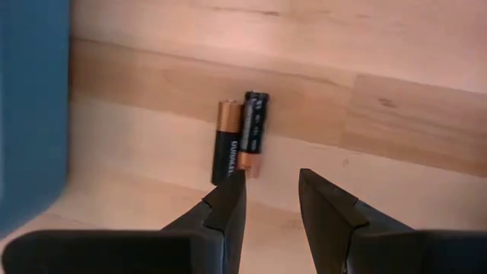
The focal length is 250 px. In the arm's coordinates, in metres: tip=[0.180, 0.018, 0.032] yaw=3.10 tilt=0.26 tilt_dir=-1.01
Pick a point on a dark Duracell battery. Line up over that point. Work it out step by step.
Dark Duracell battery: at (227, 141)
Spot straight below the gripper: (274, 162)
Error right in the image: about -0.026 m
Error up in the image: about 0.014 m
Image right, in the arm's axes = (cos(yaw), sin(yaw)) = (cos(3.10), sin(3.10)) = (-0.999, 0.042)
Image up, in the arm's axes = (-sin(yaw), cos(yaw)) = (-0.042, -0.999)
Move = error right * image right + error up * image up = -0.026 * (-0.999, 0.042) + 0.014 * (-0.042, -0.999) = (0.025, -0.015) m
Goal = tip + move = (0.180, 0.018) + (0.025, -0.015) = (0.205, 0.003) m
Length of the move = sqrt(0.025^2 + (-0.015)^2) = 0.029 m
Lined up before moving (within 0.02 m)? 0.029 >= 0.02, so no
